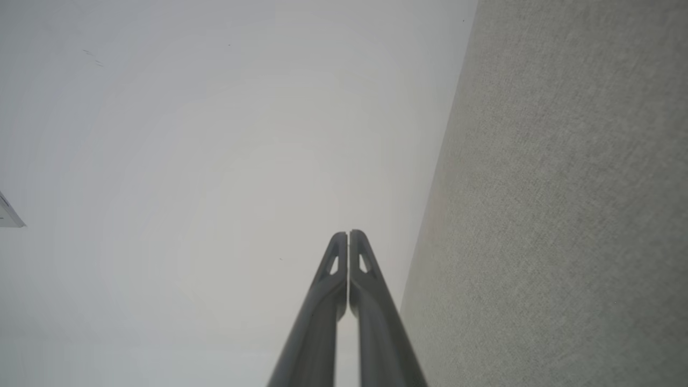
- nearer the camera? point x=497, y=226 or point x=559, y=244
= point x=559, y=244
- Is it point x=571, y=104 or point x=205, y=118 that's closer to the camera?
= point x=571, y=104
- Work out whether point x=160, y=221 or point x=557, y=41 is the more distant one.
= point x=160, y=221
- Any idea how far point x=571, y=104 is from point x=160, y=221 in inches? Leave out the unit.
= 26.8
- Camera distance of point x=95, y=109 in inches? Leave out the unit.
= 18.0
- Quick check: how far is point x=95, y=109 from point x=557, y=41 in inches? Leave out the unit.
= 25.6
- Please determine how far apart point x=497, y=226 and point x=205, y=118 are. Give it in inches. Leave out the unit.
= 19.2
